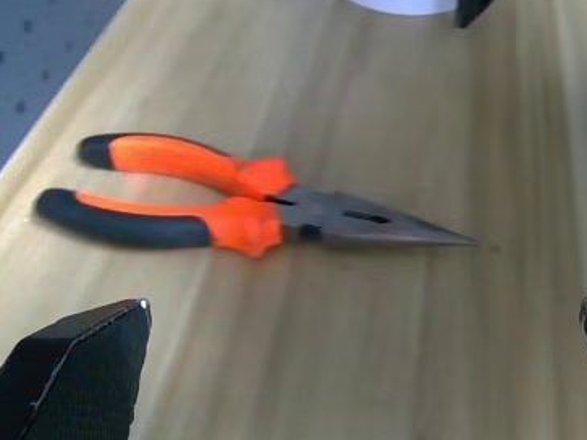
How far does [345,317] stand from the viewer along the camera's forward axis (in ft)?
0.702

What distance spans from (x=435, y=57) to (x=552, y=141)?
0.077m

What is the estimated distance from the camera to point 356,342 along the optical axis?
8.16 inches

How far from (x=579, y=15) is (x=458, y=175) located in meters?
0.152

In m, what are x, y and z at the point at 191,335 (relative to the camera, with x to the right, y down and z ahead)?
(-0.034, 0.039, 0.211)

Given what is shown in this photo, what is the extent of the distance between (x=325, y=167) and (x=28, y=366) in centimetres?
20.2

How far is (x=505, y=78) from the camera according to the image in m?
0.307

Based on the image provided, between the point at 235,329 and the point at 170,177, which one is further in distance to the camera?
the point at 170,177

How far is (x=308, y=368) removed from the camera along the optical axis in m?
0.201

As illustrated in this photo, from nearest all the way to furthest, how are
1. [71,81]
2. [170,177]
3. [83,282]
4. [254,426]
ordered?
[254,426] → [83,282] → [170,177] → [71,81]

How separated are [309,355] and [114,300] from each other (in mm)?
71

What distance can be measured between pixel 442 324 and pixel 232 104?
14.5cm

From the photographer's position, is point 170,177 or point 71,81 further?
point 71,81

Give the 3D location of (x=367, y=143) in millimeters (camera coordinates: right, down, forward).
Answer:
(32, -33, 275)

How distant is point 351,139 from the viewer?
0.910 feet

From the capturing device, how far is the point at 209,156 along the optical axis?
0.255 metres

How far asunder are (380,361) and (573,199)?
109 mm

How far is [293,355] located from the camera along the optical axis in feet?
0.671

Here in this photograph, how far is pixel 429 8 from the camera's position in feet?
1.133

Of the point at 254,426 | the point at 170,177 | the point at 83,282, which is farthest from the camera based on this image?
the point at 170,177

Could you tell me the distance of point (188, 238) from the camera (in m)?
0.231

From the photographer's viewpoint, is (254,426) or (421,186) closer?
(254,426)

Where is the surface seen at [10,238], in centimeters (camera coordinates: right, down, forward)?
(-10.7, 0.7, 24.2)
